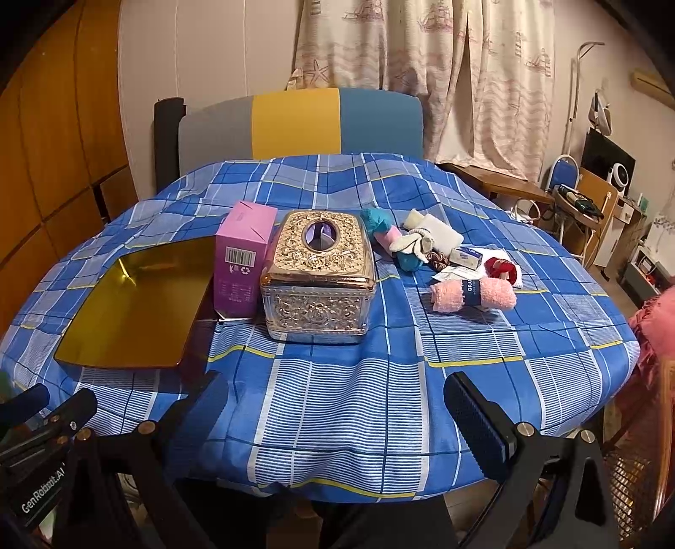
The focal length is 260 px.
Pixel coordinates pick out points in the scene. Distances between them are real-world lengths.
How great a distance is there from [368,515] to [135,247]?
2.403 ft

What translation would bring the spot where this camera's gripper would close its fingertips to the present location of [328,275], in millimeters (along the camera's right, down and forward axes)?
(-8, -56, 124)

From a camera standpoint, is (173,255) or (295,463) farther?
(173,255)

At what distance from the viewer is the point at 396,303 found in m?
0.352

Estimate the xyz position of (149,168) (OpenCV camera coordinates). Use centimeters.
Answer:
(-112.4, -76.5, 112.4)

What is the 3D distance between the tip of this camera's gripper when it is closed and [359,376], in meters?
0.143

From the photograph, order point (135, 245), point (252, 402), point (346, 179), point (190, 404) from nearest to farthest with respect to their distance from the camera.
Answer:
point (190, 404)
point (252, 402)
point (135, 245)
point (346, 179)

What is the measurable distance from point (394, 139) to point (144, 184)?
145.6 cm

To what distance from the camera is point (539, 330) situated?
0.320 m

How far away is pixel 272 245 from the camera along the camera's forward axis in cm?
29.6

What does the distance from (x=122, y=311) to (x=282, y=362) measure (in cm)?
33.3

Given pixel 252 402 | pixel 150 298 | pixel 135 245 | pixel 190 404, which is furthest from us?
pixel 135 245

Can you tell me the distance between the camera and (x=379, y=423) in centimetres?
23.4

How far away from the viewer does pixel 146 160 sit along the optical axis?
108.6cm

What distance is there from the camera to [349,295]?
260 mm

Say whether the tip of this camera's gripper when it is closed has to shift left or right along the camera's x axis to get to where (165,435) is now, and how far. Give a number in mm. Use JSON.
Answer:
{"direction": "left", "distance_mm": 53}

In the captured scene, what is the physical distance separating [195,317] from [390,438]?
0.807ft

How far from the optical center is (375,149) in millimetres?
983

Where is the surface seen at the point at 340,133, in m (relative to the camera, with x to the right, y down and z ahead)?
(0.021, -0.679, 0.941)

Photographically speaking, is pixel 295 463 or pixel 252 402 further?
pixel 252 402

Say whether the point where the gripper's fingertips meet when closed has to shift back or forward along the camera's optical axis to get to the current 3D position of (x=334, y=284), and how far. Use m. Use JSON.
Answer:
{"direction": "forward", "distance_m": 0.125}

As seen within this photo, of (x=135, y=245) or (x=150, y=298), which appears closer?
(x=150, y=298)

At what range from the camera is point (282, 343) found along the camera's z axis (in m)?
0.311

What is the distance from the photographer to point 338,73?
0.898m

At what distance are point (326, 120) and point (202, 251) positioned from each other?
83.6cm

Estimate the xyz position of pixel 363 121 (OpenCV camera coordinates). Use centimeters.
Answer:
(12.0, -74.0, 92.3)

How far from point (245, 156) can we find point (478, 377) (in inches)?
44.22
